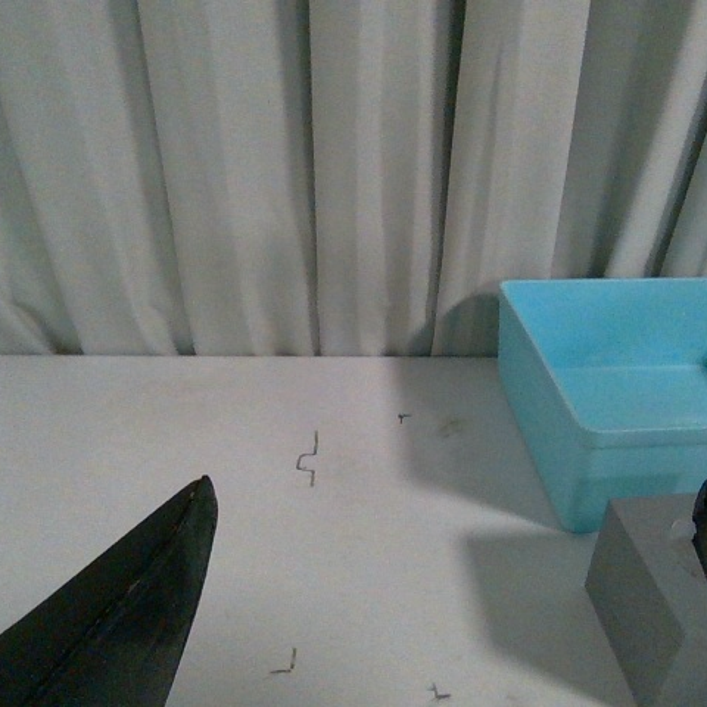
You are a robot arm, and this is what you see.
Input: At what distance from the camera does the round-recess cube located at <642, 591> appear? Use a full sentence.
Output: The distance between the camera and the round-recess cube located at <642, 591> comes out to 31.2 cm.
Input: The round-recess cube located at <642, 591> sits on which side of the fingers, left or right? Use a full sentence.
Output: In this image, the round-recess cube located at <642, 591> sits on the gripper's right.
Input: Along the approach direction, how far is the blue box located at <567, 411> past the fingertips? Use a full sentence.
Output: Moving straight along its axis, the tool tip reaches the level of the blue box located at <567, 411> after 25.1 cm.
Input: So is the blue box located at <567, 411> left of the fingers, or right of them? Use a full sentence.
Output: To line up with the blue box located at <567, 411>, the gripper must shift right.
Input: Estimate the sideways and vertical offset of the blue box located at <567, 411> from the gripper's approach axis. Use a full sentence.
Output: The gripper should go 11.2 cm to the right and 15.9 cm down.
